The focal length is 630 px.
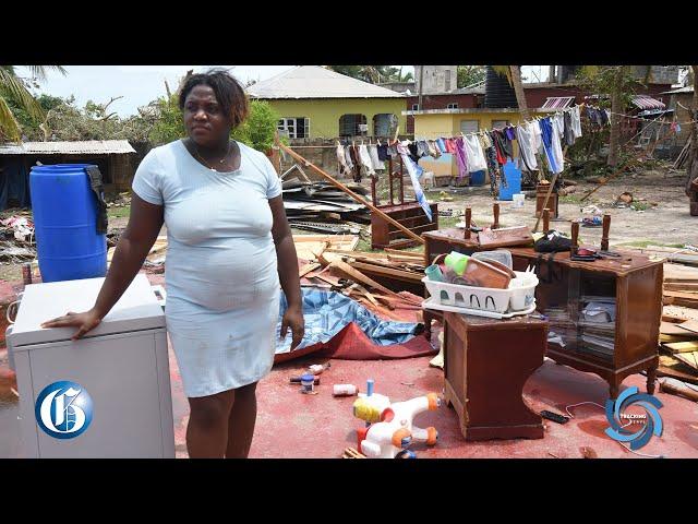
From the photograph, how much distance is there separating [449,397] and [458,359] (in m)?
0.42

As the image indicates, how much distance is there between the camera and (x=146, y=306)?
304 centimetres

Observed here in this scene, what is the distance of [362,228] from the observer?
13547mm

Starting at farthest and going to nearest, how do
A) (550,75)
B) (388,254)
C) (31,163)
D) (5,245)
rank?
(550,75), (31,163), (5,245), (388,254)

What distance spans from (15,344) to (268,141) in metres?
20.6

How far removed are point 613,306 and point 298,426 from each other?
8.06ft

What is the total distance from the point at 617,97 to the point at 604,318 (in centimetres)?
2243

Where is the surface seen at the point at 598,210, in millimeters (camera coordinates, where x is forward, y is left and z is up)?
(16688, -6556, 1363)

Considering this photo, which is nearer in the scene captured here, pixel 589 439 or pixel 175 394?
pixel 589 439

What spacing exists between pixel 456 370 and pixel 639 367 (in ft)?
4.58

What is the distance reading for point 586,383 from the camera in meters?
5.10

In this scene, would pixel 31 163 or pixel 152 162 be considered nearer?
pixel 152 162

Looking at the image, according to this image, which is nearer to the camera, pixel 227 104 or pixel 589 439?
pixel 227 104

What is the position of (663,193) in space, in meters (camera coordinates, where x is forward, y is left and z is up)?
(20.03, -9.94, 2.15)

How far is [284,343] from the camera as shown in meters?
5.61

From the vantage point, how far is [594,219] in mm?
14258

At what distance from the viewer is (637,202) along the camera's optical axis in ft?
59.0

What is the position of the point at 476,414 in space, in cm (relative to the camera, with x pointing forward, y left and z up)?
(409, -82, -98)

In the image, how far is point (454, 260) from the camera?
419 cm

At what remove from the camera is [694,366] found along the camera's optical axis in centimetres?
509

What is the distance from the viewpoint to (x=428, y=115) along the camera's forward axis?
2541 cm

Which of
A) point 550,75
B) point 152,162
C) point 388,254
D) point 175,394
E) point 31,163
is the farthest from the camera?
point 550,75

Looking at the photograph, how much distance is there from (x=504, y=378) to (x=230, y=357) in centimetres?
208
